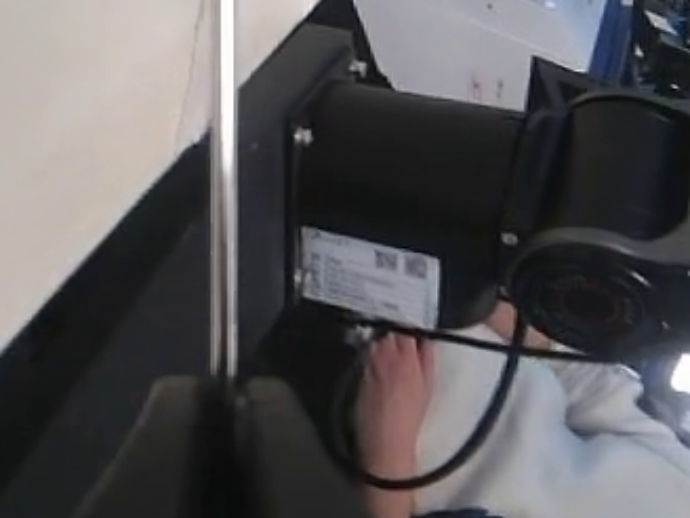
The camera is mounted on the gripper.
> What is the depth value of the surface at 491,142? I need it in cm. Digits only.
41.9
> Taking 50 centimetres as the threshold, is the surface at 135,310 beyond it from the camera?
no
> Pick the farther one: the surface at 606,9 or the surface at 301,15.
surface at 606,9
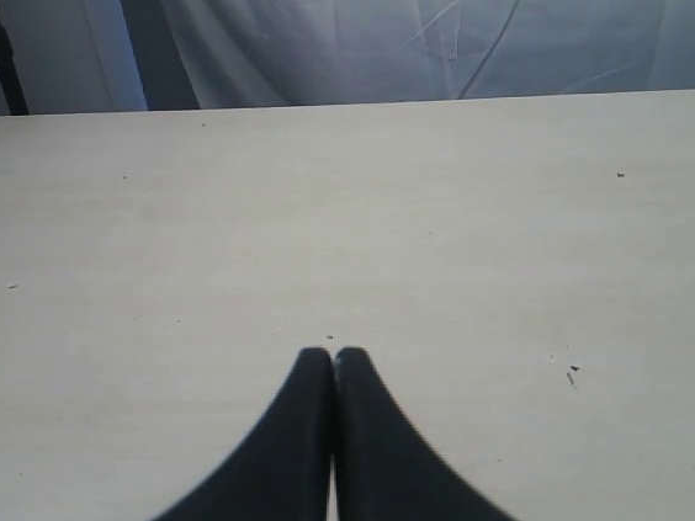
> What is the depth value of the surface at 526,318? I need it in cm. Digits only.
38.1
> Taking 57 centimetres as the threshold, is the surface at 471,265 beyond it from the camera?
no
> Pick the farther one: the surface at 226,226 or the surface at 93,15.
surface at 93,15
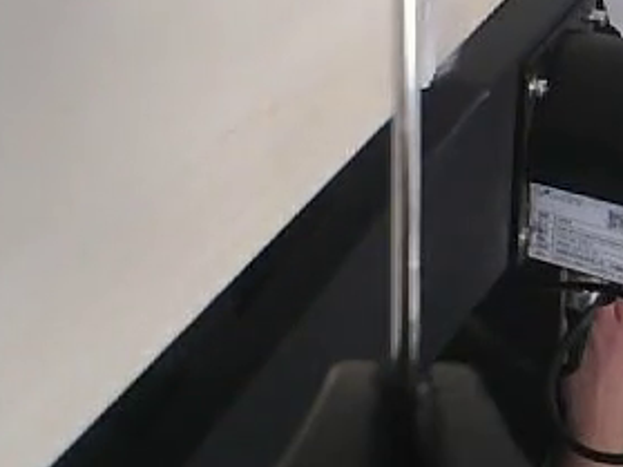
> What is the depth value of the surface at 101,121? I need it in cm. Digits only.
23.3
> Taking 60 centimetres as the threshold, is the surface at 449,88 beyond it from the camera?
no
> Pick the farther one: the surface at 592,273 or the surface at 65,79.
surface at 592,273
